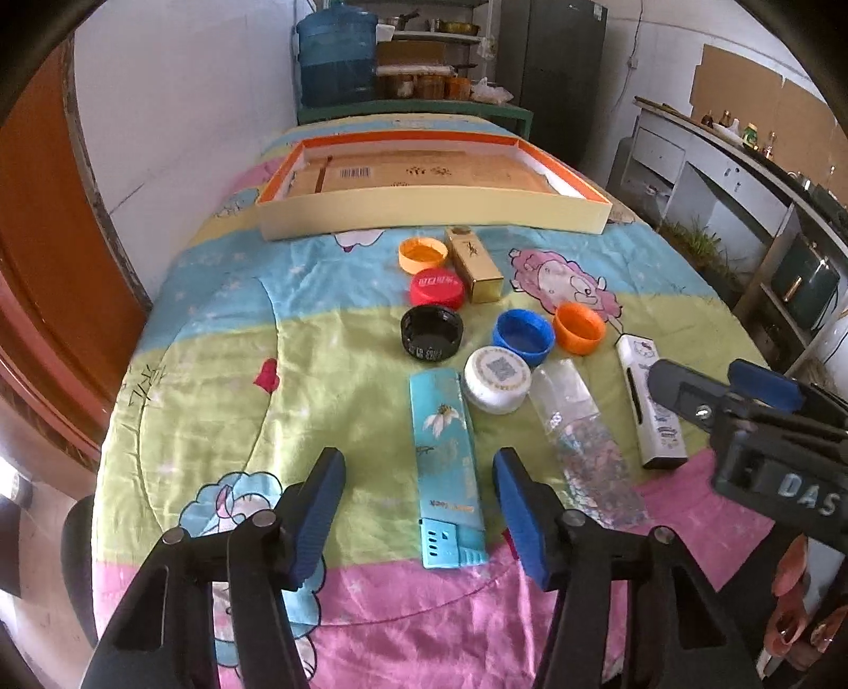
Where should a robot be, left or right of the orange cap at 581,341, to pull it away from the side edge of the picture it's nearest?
left
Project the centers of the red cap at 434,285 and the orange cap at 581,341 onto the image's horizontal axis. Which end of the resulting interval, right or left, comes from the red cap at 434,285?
left
